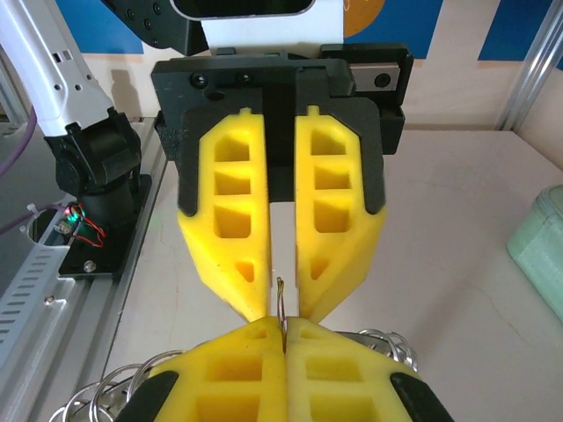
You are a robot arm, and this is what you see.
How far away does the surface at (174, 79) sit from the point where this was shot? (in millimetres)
121 mm.
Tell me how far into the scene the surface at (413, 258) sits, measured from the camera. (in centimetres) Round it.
44 cm.
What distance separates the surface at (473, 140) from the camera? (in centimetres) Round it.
70 cm.
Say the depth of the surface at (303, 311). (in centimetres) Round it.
9 cm.
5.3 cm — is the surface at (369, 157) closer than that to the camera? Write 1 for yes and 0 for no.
0
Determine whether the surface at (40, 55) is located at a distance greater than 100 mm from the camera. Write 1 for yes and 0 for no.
1
